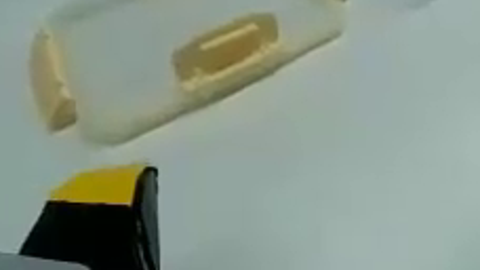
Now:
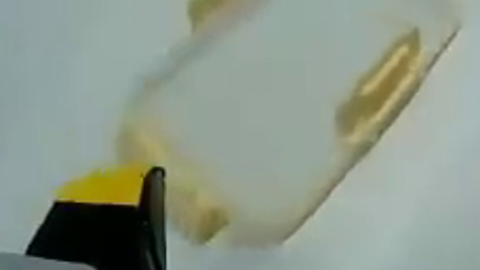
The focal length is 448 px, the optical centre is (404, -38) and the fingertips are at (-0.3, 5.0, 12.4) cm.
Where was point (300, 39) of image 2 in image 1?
[197, 11]
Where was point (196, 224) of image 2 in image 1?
[53, 111]
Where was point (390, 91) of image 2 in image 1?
[236, 60]
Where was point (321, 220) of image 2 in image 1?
[148, 142]
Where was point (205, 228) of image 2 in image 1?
[58, 117]
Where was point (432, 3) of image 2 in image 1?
[318, 11]
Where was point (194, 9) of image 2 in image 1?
out of view
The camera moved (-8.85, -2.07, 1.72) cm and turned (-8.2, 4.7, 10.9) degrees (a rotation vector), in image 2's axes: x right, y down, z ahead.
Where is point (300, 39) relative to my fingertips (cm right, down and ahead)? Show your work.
In image 1: (197, 11)
Lens distortion: too large to triangulate
Estimated depth ≈ 23.4 cm
Right of the camera ≈ -5.6 cm
Down from the camera ≈ 4.1 cm
Offset = (right, down, depth) - fingertips = (-5.6, 4.1, 23.4) - (-0.3, 5.0, 12.4) = (-5.3, -0.9, 11.0) cm
Between the fingers? no
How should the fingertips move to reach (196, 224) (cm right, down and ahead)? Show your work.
In image 1: (53, 111)
Lens distortion: too large to triangulate
Estimated depth ≈ 14.3 cm
Right of the camera ≈ -8.4 cm
Down from the camera ≈ 10.5 cm
Offset = (right, down, depth) - fingertips = (-8.4, 10.5, 14.3) - (-0.3, 5.0, 12.4) = (-8.1, 5.5, 1.9) cm
Between the fingers? no
